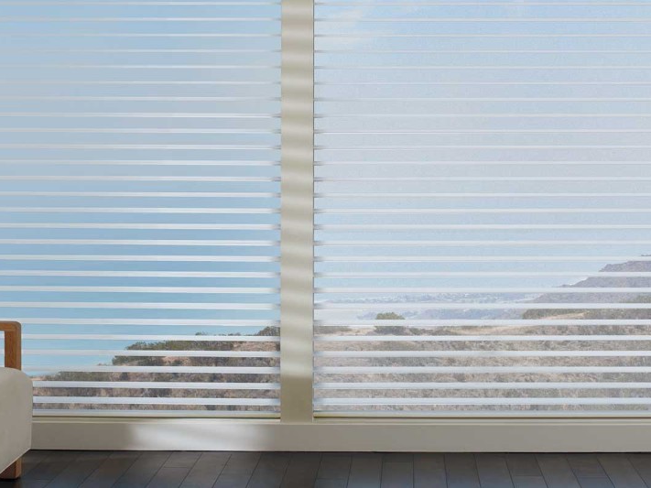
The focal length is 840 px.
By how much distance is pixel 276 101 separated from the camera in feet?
11.9

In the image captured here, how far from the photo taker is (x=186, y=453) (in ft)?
11.7

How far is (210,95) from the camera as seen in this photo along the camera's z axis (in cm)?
363

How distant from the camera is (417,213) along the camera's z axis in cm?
365

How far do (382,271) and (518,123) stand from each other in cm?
87

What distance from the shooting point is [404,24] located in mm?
3641

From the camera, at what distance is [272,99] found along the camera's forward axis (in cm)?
362

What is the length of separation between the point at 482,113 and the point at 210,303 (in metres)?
1.44

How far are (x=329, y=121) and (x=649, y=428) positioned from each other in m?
1.90

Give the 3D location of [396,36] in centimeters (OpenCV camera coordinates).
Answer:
(31, -90, 364)

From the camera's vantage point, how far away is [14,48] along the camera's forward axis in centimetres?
361

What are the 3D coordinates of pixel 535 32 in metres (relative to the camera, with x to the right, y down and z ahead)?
(0.90, -0.91, 3.65)

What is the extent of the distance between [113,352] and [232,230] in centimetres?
75

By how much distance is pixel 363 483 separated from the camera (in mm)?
3196

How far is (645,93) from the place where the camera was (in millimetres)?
3668

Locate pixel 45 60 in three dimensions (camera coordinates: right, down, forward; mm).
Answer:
(-1212, -792, 3607)

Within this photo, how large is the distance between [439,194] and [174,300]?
124 centimetres

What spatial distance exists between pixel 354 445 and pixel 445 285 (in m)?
0.79
